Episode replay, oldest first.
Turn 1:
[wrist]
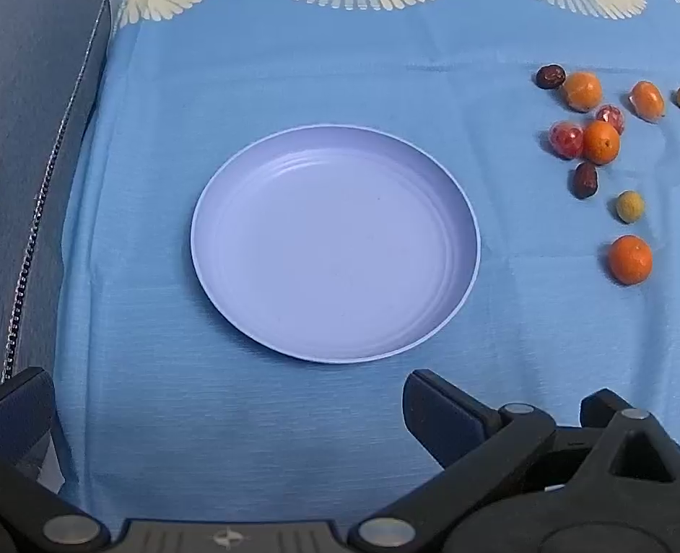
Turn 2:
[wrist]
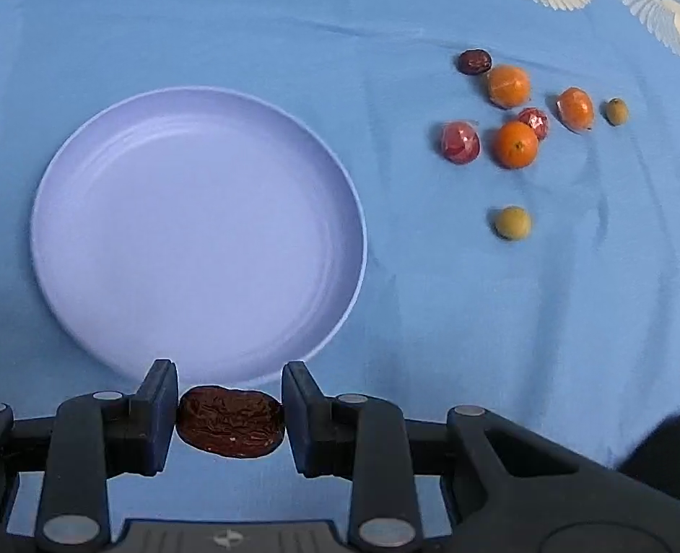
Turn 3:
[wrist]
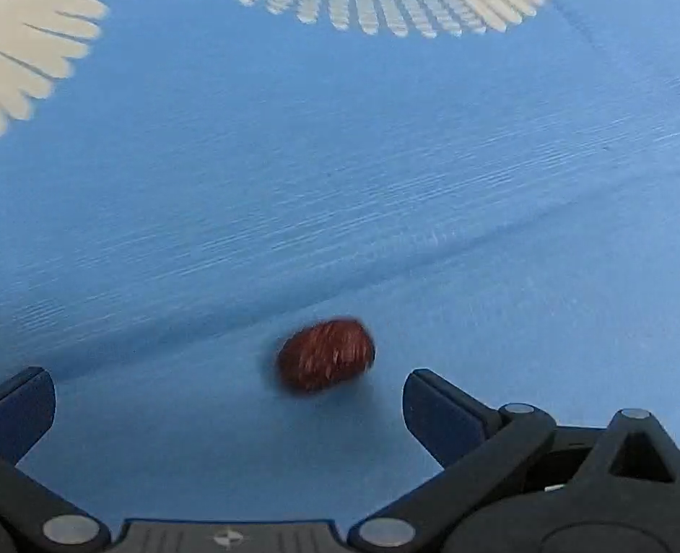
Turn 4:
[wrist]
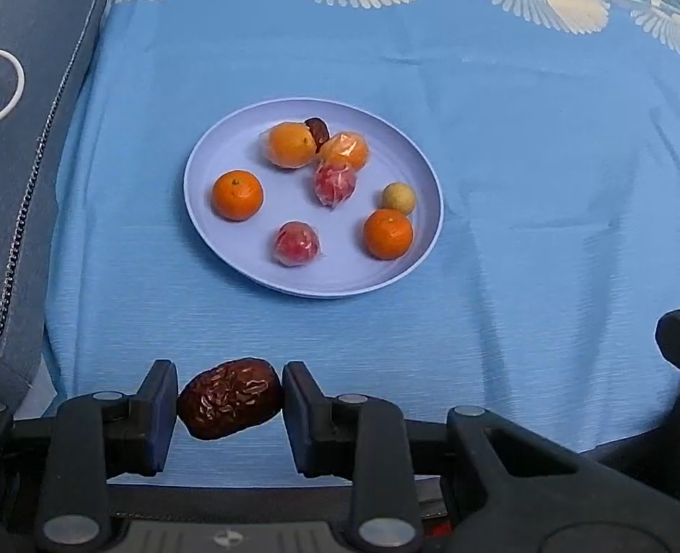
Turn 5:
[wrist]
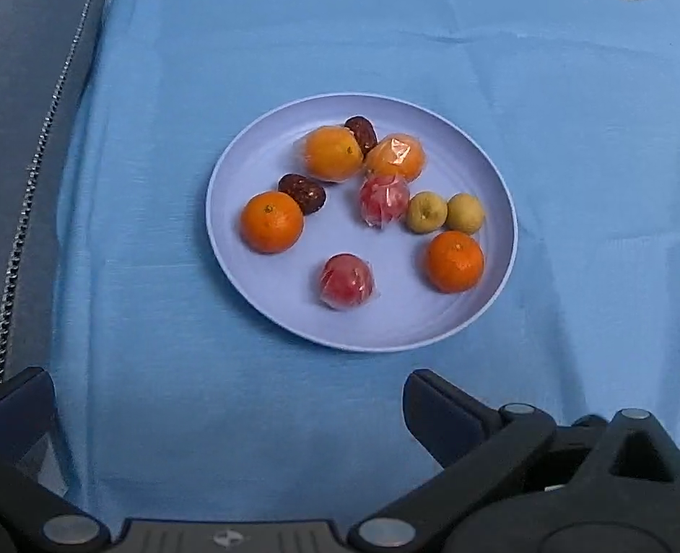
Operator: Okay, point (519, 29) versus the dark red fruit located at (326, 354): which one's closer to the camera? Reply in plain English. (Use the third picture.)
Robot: It's the dark red fruit located at (326, 354).
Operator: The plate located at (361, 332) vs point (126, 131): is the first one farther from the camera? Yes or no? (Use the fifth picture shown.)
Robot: no
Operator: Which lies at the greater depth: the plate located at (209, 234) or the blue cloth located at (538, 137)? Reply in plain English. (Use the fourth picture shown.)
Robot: That would be the blue cloth.
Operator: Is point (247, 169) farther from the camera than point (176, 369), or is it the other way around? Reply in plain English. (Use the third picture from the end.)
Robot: Point (247, 169), by depth.
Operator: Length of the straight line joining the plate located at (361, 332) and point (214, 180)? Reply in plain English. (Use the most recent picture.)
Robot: Roughly 13.1 cm.
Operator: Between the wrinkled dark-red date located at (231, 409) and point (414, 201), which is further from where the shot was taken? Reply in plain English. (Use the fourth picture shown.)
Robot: Point (414, 201) sits farther back.
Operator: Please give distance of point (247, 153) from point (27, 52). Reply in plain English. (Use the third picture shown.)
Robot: That's roughly 13.2 cm.
